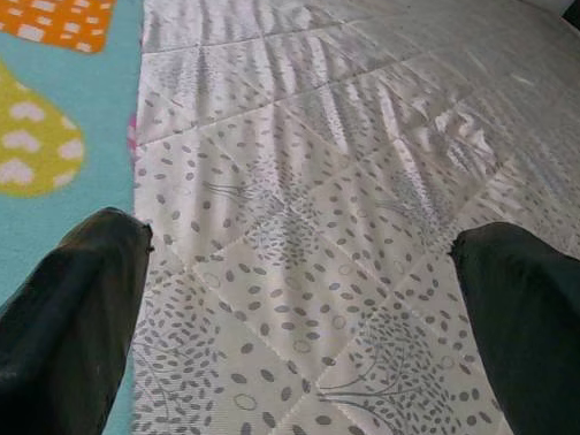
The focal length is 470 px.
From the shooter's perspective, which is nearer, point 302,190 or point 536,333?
point 536,333

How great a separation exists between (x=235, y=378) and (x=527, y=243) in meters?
0.19

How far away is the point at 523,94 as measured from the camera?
788 millimetres

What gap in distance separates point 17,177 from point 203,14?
329mm

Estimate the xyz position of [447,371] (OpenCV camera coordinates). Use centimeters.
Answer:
(9.9, 9.7, 30.5)

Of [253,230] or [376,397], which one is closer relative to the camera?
[376,397]

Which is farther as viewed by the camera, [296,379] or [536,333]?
[296,379]

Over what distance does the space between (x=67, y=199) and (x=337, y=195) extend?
20.6cm

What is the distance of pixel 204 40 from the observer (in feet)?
1.55

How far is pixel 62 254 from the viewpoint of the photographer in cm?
7.0

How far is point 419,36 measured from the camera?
77.3 centimetres

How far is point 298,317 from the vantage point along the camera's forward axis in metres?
0.28

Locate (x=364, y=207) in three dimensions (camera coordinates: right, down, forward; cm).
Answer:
(6.0, -0.8, 38.9)

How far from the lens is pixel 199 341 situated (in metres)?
0.25

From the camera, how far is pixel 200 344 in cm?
24.6

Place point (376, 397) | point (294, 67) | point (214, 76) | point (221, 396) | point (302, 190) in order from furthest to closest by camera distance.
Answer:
1. point (294, 67)
2. point (214, 76)
3. point (302, 190)
4. point (376, 397)
5. point (221, 396)

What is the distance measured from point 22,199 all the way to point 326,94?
1.087ft

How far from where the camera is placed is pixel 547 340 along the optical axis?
7.4cm

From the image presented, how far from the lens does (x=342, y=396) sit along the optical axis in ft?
0.85

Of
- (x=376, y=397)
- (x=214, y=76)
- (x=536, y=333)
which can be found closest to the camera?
(x=536, y=333)

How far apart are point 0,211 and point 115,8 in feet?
0.89

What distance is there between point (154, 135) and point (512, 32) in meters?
1.03

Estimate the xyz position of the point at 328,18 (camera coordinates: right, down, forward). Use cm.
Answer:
(5.3, -27.7, 65.8)
